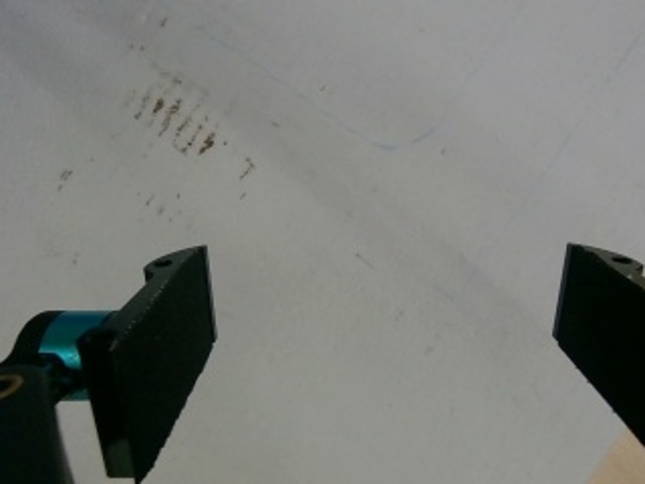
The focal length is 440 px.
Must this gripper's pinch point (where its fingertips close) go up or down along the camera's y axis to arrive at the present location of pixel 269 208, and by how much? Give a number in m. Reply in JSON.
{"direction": "up", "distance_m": 0.028}

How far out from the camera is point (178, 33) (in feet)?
1.006

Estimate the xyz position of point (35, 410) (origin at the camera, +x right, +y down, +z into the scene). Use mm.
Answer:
(-36, 21, 55)

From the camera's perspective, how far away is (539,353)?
0.256 m

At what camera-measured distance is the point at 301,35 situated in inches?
11.60

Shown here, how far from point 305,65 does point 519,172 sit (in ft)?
0.508

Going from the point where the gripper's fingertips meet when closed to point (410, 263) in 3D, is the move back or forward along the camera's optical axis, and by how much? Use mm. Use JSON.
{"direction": "forward", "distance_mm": 159}

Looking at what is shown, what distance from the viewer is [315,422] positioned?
271 mm

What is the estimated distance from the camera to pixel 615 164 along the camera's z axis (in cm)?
26.0

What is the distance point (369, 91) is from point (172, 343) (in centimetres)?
24.1

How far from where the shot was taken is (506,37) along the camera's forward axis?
276 mm

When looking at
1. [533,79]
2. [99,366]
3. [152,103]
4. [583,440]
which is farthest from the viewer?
[152,103]

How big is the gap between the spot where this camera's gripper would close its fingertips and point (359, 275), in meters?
0.164

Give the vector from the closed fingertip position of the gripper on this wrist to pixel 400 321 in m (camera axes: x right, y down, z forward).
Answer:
(0.035, 0.043, 0.157)

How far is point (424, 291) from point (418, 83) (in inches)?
5.25

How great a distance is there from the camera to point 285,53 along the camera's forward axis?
0.967ft

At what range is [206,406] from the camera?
28.1cm

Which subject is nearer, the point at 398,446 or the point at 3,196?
the point at 398,446

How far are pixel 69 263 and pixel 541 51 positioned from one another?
34.0cm

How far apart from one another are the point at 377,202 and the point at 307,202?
0.149 ft

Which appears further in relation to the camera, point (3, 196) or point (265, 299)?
point (3, 196)

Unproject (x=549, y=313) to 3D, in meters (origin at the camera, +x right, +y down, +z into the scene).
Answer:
(0.136, 0.043, 0.257)

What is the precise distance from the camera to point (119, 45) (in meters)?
0.312

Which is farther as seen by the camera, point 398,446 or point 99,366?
point 398,446

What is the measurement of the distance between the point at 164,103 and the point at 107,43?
0.064 m

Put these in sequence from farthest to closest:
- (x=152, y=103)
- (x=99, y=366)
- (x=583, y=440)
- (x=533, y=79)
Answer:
(x=152, y=103), (x=533, y=79), (x=583, y=440), (x=99, y=366)

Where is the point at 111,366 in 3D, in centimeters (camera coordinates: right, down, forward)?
(-3.0, 1.8, 6.4)
